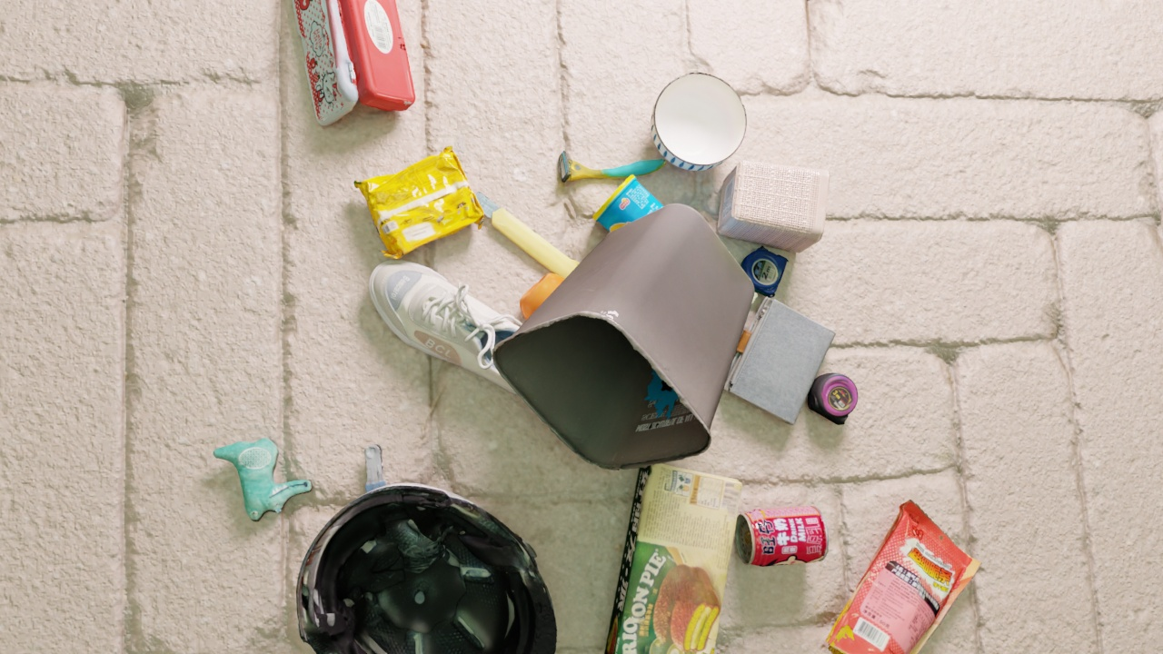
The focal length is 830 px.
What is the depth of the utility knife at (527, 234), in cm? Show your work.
Edge pixels: (476, 197), (574, 268)
Actual size across the line of sight: about 14.7 cm
Apparent size = sqrt((574 - 476)^2 + (268 - 197)^2) = 121 px
Distance = focal length * actual size / apparent size = 830 * 14.7 / 121 = 100.8 cm
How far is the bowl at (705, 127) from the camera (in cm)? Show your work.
Edge pixels: (698, 72), (698, 170)
Actual size across the line of sight: about 12.2 cm
Apparent size = 170 - 72 = 98 px
Distance = focal length * actual size / apparent size = 830 * 12.2 / 98 = 103.3 cm
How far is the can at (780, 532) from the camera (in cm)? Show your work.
Edge pixels: (734, 540), (826, 533)
Actual size across the line of sight: about 10.9 cm
Apparent size = sqrt((826 - 734)^2 + (540 - 533)^2) = 92 px
Distance = focal length * actual size / apparent size = 830 * 10.9 / 92 = 98.3 cm
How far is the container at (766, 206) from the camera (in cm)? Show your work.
Edge pixels: (718, 206), (825, 206)
Actual size across the line of sight: about 13.2 cm
Apparent size = 825 - 718 = 107 px
Distance = focal length * actual size / apparent size = 830 * 13.2 / 107 = 102.4 cm
